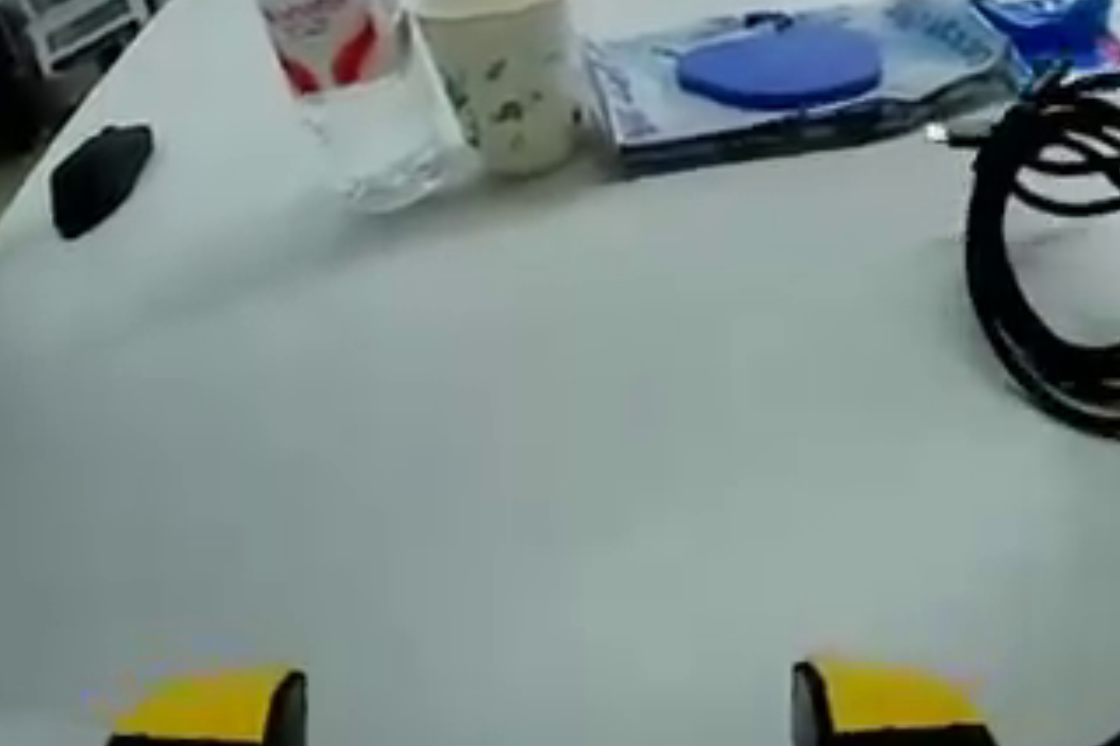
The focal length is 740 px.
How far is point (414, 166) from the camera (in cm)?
30.8
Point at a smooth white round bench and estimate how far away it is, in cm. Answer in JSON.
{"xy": [565, 425], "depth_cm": 22.0}
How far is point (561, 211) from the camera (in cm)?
29.2
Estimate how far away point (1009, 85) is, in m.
0.300
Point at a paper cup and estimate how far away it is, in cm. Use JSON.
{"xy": [505, 64], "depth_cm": 27.0}
